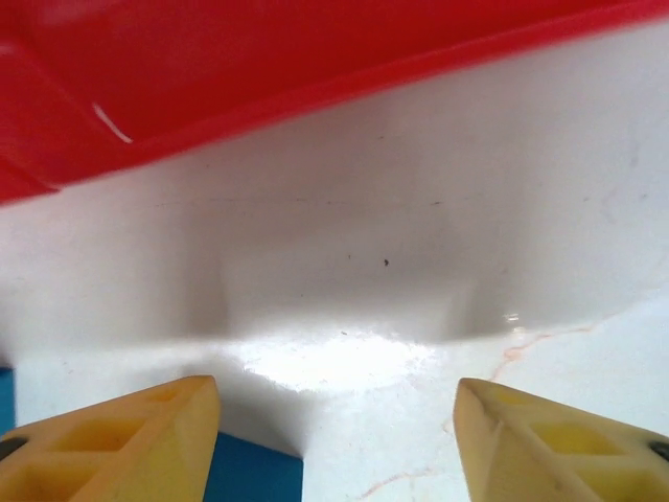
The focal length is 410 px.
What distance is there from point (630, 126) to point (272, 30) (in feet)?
0.272

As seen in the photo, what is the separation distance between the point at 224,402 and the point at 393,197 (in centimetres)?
7.2

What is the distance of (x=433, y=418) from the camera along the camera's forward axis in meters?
0.116

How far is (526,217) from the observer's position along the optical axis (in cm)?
9.9

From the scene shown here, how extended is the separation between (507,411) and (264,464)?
2.78 inches

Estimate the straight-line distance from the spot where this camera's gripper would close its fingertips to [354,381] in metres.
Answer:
0.018

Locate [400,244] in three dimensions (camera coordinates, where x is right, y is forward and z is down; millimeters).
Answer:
(17, 100, -2)

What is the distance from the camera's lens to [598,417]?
2.85 inches

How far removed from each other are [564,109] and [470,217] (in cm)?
3.1

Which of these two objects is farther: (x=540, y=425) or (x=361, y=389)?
(x=361, y=389)

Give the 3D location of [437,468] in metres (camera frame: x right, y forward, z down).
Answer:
(0.031, 0.121, 0.064)

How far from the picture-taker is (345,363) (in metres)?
0.110

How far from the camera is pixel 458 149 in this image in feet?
0.307

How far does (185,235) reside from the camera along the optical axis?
98 mm

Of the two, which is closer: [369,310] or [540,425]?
[540,425]

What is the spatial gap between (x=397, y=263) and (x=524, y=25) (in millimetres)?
58

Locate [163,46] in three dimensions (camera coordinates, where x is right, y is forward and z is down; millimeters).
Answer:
(-35, 84, -42)

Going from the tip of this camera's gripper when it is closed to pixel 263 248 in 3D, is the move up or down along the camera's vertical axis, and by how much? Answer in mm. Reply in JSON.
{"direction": "up", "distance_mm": 34}

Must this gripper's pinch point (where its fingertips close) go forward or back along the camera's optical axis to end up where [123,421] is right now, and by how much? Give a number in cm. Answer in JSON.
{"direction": "back", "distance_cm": 2.2}

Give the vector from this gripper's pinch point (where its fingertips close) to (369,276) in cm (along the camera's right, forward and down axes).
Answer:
(0.8, 0.8, -2.7)

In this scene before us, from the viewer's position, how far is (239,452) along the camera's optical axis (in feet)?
0.372

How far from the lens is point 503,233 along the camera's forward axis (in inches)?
3.93

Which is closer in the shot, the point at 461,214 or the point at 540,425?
the point at 540,425

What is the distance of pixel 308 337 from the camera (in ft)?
0.351
